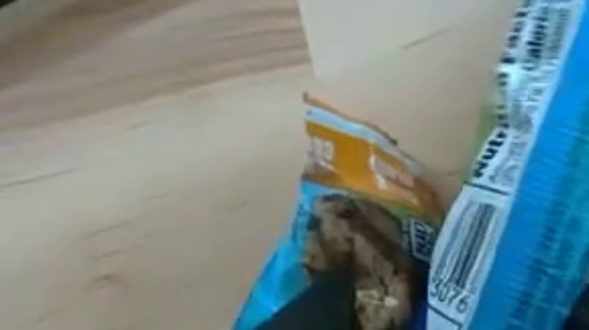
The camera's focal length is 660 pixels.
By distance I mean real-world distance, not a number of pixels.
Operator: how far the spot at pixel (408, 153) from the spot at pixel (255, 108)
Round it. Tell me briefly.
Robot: About 0.04 m, straight-line.
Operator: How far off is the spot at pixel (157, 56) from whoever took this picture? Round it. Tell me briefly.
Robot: 0.16 m.
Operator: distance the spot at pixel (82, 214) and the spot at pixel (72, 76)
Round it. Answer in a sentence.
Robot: My estimate is 0.03 m.
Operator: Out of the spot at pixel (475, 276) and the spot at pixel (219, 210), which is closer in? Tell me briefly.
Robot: Looks like the spot at pixel (475, 276).
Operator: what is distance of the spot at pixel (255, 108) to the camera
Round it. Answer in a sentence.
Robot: I'd say 0.15 m.
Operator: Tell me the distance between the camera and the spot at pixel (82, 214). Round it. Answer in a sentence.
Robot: I'd estimate 0.16 m.
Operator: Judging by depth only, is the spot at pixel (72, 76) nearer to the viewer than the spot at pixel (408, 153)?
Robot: nope
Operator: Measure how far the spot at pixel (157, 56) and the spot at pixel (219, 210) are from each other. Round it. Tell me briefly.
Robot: About 0.04 m apart.
